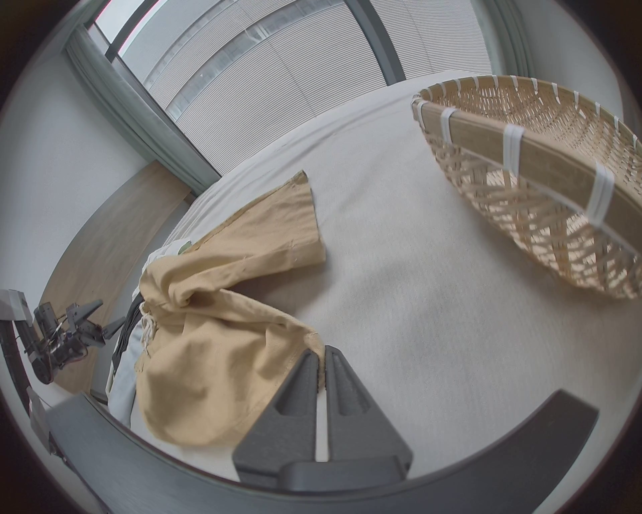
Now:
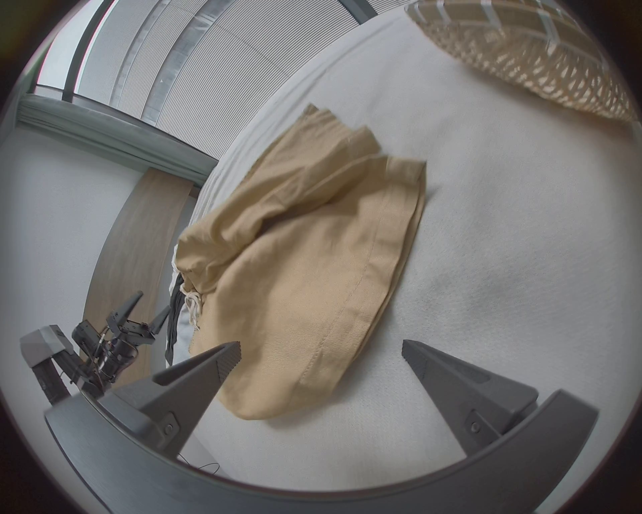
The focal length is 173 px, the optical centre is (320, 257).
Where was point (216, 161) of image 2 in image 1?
[218, 177]
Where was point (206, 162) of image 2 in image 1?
[209, 174]
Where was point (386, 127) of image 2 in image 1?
[344, 242]
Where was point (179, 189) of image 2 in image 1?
[176, 191]
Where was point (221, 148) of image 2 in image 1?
[227, 166]
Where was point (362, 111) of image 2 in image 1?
[335, 208]
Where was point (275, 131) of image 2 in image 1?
[267, 182]
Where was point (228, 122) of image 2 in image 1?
[240, 145]
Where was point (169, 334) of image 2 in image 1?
[120, 341]
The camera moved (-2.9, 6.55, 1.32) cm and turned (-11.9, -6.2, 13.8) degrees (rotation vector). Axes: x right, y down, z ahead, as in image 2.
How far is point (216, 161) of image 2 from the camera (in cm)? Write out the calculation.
In image 1: (218, 177)
Lens distortion: too large to triangulate
Depth by eye ~ 105.8 cm
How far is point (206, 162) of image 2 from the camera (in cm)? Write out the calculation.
In image 1: (209, 174)
Lens distortion: too large to triangulate
Depth by eye ~ 102.9 cm
